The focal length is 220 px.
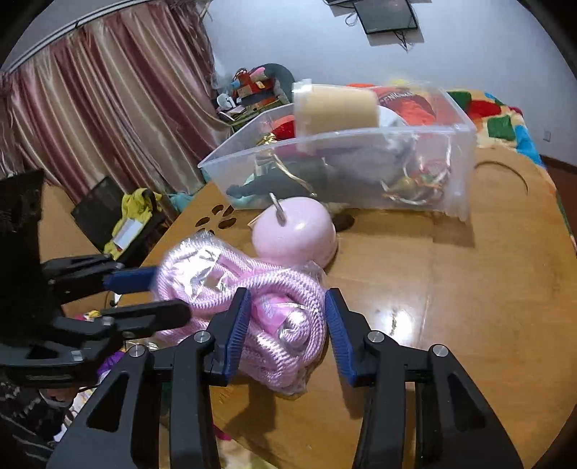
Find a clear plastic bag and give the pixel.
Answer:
[267, 288]

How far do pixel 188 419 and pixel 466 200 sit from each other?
188 millimetres

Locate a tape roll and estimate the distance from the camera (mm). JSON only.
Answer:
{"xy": [335, 108], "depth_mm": 136}

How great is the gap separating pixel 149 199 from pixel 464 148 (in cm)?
157.3

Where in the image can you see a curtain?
(108, 108)

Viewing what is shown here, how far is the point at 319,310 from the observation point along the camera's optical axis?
0.114 meters

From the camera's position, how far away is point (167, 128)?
1.534m

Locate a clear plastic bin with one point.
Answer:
[461, 173]

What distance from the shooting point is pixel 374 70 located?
1.199 meters

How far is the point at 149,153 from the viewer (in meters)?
1.492

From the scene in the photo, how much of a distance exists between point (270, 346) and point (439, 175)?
0.481 feet

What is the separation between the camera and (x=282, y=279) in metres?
0.120

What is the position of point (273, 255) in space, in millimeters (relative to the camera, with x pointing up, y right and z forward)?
(-9, -6, 139)

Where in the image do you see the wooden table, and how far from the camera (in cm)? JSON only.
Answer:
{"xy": [450, 288], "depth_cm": 10.5}

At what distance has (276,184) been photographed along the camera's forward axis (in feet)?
0.653

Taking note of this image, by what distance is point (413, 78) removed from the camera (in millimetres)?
1072

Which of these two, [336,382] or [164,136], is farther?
[164,136]

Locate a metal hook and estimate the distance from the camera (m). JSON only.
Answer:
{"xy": [278, 208], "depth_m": 0.150}

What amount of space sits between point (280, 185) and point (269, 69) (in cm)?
188.9

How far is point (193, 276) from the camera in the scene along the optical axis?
0.129 m

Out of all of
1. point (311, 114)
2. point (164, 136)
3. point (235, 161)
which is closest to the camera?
point (311, 114)

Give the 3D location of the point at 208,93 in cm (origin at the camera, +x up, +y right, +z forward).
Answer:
(139.1, -71.4, 171.1)

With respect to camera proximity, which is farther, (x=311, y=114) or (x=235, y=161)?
(x=235, y=161)
